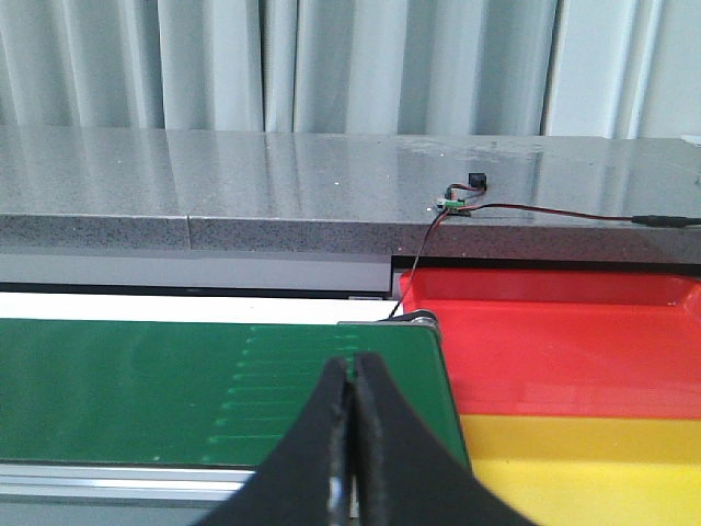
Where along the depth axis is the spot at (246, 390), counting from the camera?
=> 33.7 centimeters.
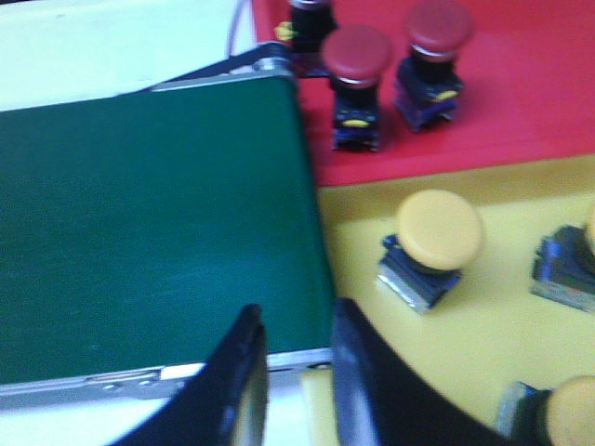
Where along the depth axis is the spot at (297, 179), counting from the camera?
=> 22.8 centimeters.
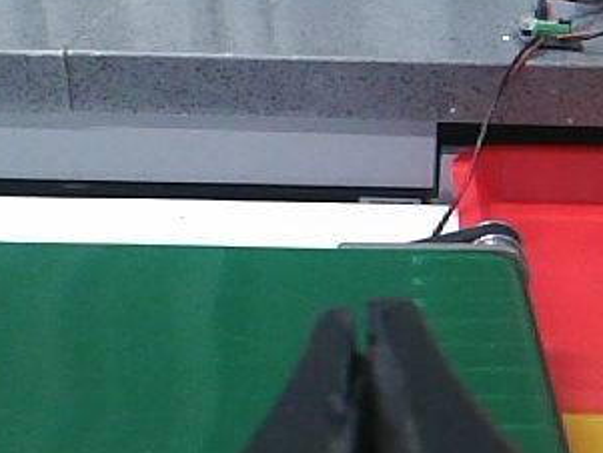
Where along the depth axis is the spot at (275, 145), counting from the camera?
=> 61.2 centimeters.
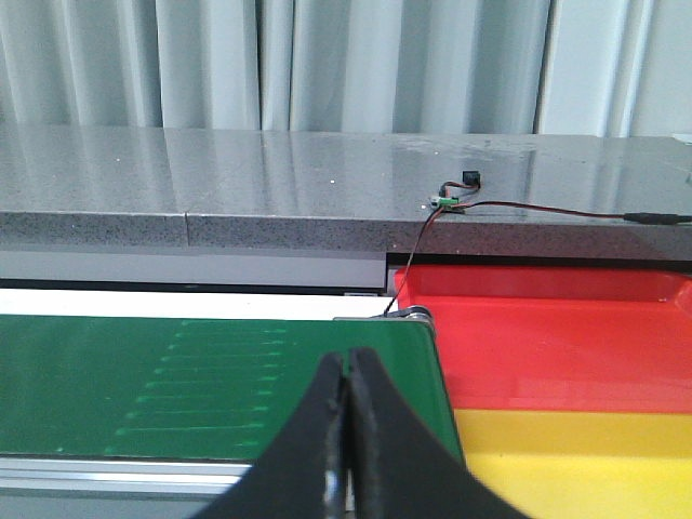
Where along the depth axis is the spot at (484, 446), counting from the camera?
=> 37.8 centimeters.
